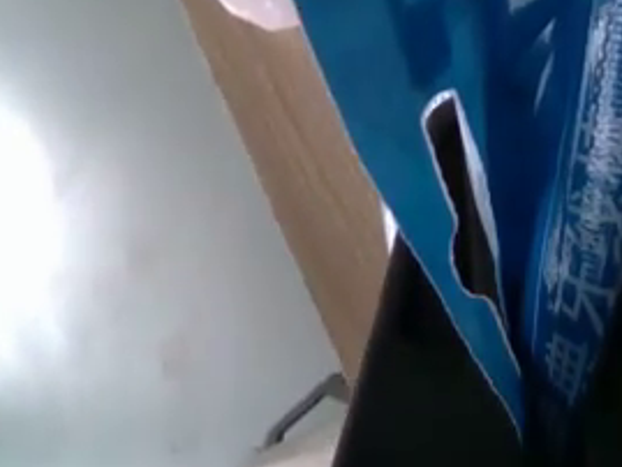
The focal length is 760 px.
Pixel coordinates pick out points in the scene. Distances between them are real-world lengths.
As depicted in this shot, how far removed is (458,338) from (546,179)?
0.021 m

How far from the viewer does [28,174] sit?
1.862m

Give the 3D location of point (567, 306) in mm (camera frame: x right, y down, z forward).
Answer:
(26, 7, 74)

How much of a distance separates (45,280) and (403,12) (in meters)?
1.759

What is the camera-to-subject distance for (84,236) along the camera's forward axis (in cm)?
170.0

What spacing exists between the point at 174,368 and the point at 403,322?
1.415 meters

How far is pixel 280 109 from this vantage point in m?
0.399

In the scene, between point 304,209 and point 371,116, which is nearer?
point 371,116

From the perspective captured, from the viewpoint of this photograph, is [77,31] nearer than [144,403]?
No

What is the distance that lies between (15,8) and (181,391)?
4.063 feet

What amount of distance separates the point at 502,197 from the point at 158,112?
1652 millimetres

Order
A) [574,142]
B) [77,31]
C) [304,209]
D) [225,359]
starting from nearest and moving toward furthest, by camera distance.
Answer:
[574,142] < [304,209] < [225,359] < [77,31]

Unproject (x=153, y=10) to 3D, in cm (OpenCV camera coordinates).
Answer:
(-35.6, -51.8, 176.9)

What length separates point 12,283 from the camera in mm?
1785

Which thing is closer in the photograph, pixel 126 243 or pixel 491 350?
pixel 491 350

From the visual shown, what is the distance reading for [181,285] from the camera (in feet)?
4.929

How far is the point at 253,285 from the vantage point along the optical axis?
139.8 cm

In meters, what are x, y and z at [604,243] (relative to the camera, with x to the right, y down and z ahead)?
(0.029, 0.001, 0.072)

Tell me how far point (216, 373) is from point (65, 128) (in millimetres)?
770

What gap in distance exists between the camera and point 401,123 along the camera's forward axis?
72 mm

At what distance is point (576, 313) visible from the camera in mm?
74

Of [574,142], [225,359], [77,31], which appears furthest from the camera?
[77,31]

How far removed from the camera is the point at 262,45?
42.0 cm
